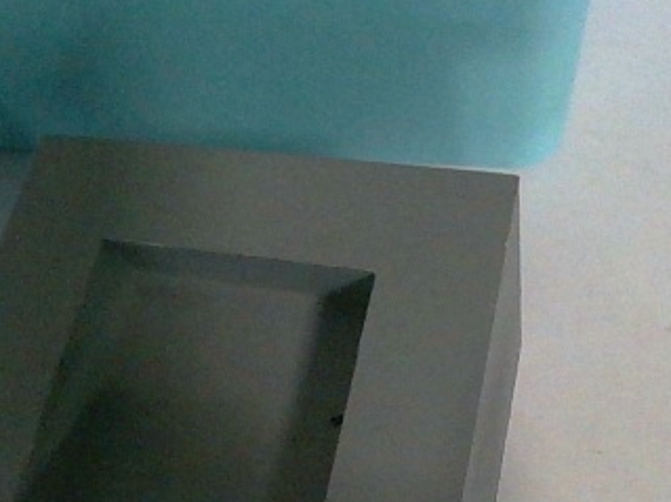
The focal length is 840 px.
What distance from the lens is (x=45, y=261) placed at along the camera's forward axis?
15.0cm

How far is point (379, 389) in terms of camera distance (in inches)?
4.96

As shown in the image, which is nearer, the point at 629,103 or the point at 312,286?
the point at 312,286

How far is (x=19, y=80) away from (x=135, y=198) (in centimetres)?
8.8

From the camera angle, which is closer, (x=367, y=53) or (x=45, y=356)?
(x=45, y=356)

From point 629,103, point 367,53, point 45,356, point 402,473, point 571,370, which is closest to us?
point 402,473

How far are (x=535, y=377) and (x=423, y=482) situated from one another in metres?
0.097

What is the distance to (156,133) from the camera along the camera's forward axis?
23.8 centimetres

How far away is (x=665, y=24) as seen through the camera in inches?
9.65

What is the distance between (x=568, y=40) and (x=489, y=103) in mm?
24

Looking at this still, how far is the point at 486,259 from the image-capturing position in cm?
13.2

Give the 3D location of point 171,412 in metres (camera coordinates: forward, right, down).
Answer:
(0.143, -0.028, 0.028)

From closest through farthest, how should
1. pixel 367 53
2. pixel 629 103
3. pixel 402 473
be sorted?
1. pixel 402 473
2. pixel 367 53
3. pixel 629 103

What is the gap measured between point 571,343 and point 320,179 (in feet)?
0.315

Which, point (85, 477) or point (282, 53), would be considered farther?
point (282, 53)

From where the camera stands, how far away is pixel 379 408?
0.125 m

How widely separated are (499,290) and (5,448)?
8.4 centimetres

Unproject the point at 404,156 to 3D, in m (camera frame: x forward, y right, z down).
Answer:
(0.232, 0.019, -0.025)

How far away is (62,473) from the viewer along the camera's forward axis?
139 mm

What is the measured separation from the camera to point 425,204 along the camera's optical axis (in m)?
0.139

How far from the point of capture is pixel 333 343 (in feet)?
0.469

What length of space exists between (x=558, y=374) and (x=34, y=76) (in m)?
0.151

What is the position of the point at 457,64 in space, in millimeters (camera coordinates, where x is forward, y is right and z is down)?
(185, 26, -40)
